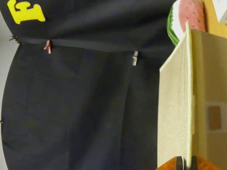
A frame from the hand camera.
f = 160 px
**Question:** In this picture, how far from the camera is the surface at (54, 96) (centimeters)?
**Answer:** Maybe 115.0 cm.

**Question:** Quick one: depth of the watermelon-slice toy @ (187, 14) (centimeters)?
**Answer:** About 46.5 cm.

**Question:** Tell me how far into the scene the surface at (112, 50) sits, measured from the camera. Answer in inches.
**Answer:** 47.5 in.

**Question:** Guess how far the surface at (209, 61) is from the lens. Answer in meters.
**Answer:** The surface at (209, 61) sits about 0.162 m away.

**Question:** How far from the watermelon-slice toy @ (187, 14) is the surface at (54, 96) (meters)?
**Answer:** About 1.023 m, straight-line.

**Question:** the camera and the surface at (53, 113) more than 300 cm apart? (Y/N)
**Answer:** N

